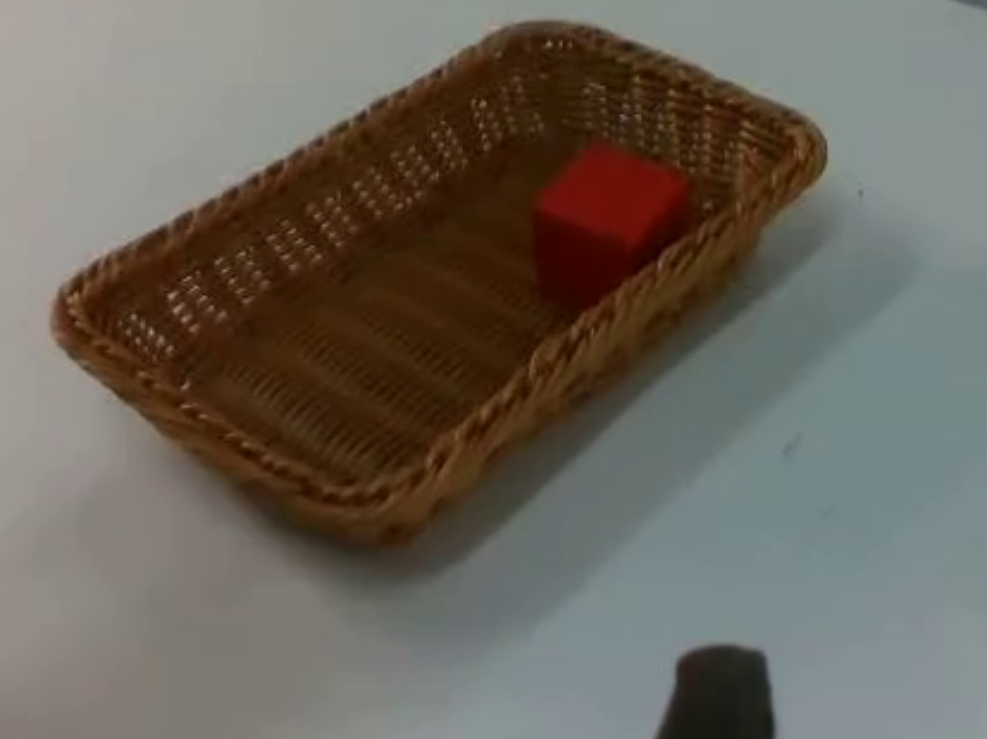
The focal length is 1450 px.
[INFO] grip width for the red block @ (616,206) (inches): 2.9
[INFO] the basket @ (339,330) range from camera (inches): 24.9
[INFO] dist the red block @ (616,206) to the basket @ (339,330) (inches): 5.3
